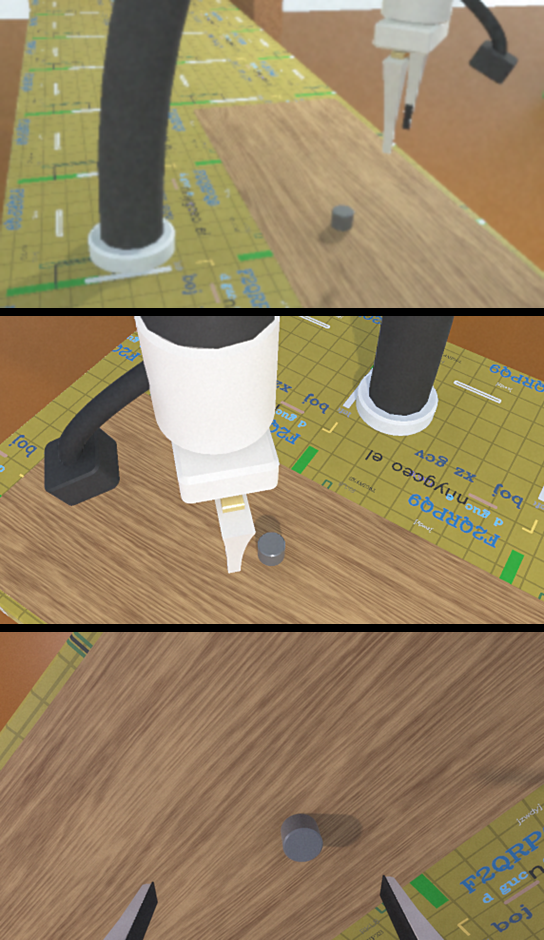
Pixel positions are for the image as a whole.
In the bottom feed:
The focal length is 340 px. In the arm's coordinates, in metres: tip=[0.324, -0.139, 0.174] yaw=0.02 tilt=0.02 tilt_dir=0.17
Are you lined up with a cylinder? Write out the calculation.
Cylinder: pixel (300, 838)
Where the gripper would land: (262, 770)
Offset right in the image ≈ 0.023 m
Offset up in the image ≈ -0.038 m
Image right, in the arm's axes = (cos(yaw), sin(yaw)) = (cos(0.02), sin(0.02)) = (1.000, 0.020)
Image up, in the arm's axes = (-sin(yaw), cos(yaw)) = (-0.020, 1.000)
Move = offset right × image right + offset up × image up = 0.023 × (1.000, 0.020) + (-0.038) × (-0.020, 1.000) = (0.024, -0.038) m
New position = tip + move = (0.324, -0.139) + (0.024, -0.038) = (0.348, -0.177) m
Length of the move = √(0.024² + (-0.038)²) = 0.045 m
Lined up (within 0.02 m)? 0.045 ≥ 0.02, so no
